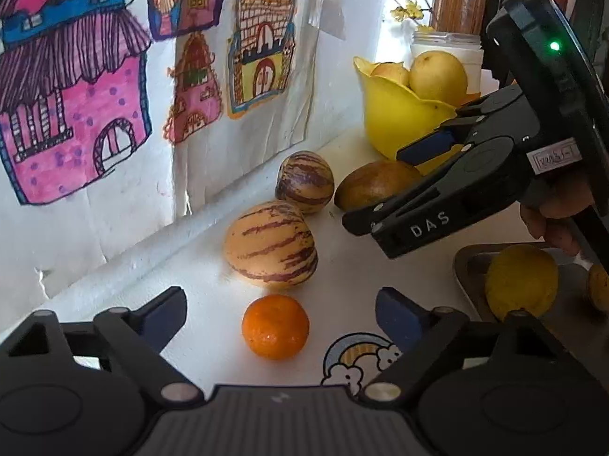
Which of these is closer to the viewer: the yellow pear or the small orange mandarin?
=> the small orange mandarin
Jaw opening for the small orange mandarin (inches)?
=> 1.3 in
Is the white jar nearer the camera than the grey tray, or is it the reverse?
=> the grey tray
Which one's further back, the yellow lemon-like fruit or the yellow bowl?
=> the yellow bowl
